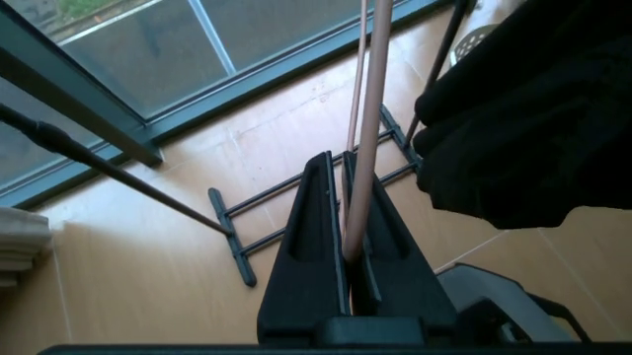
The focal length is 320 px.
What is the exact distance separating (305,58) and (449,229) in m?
0.870

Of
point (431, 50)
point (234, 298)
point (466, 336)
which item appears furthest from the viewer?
point (431, 50)

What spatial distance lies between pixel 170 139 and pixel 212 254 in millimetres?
521

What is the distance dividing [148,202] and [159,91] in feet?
1.420

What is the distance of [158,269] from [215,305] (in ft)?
0.846

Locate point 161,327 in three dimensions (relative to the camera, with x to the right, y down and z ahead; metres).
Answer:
(-0.526, 0.522, 1.095)

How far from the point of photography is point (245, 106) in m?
1.341

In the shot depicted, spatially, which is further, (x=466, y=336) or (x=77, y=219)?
(x=77, y=219)

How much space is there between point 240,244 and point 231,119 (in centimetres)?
51.6

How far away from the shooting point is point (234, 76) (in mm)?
1315

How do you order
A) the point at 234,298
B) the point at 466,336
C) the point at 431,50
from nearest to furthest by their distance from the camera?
the point at 466,336
the point at 234,298
the point at 431,50

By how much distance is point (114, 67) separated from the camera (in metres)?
1.040

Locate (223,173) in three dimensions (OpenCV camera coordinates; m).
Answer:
(-0.352, -0.016, 1.254)

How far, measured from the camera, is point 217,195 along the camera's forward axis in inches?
47.05

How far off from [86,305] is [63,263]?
19.3 centimetres

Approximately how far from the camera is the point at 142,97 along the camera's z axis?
47.14 inches

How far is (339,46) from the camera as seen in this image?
1331 millimetres

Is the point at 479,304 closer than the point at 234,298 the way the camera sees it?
Yes

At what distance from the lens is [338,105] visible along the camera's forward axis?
1.303 metres

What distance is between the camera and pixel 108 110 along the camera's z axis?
103.3 centimetres

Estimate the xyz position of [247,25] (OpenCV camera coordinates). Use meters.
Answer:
(-0.238, -0.544, 1.144)

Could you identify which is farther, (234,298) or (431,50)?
(431,50)

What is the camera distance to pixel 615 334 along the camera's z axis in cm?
97.9
